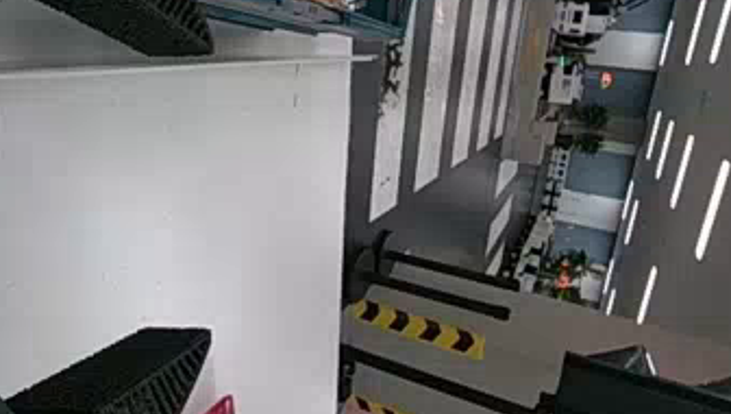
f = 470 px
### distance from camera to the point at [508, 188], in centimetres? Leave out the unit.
791

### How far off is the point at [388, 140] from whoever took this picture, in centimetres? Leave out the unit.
281

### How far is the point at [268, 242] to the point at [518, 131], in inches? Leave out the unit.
258

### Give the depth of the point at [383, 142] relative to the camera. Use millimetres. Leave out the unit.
2754

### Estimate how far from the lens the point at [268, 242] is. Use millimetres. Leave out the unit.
598

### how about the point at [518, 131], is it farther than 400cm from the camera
yep

